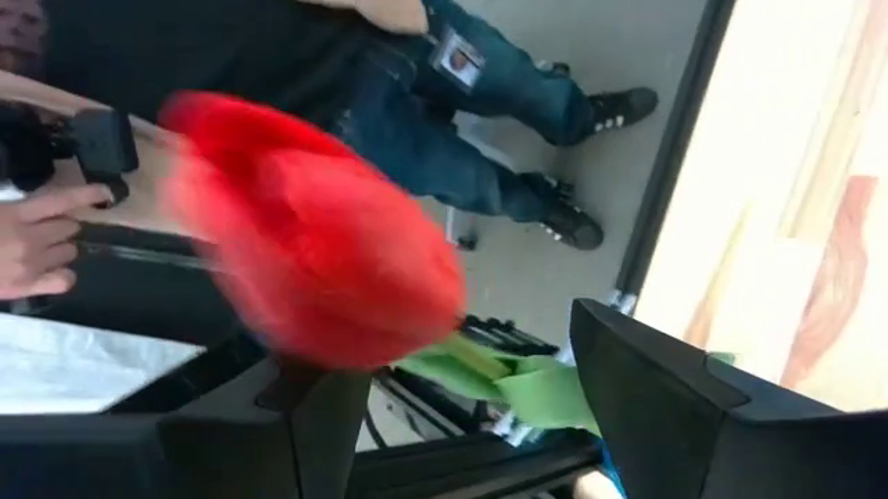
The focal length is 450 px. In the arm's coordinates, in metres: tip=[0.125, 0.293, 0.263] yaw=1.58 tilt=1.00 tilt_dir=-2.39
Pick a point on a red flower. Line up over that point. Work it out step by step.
Red flower: at (311, 250)
Where the gripper would land: (484, 324)
Error right in the picture ≈ 0.001 m
Error up in the picture ≈ 0.009 m
Picture right, in the arm's axes = (cos(yaw), sin(yaw)) = (cos(1.58), sin(1.58)) = (-0.009, 1.000)
Picture up, in the arm's axes = (-sin(yaw), cos(yaw)) = (-1.000, -0.009)
Move = error right × picture right + error up × picture up = 0.001 × (-0.009, 1.000) + 0.009 × (-1.000, -0.009) = (-0.009, 0.001) m
Target = tip + move = (0.125, 0.293) + (-0.009, 0.001) = (0.116, 0.294) m
Distance to move = √((-0.009)² + 0.001²) = 0.009 m
Lined up already (within 0.02 m)? 0.009 < 0.02, so yes
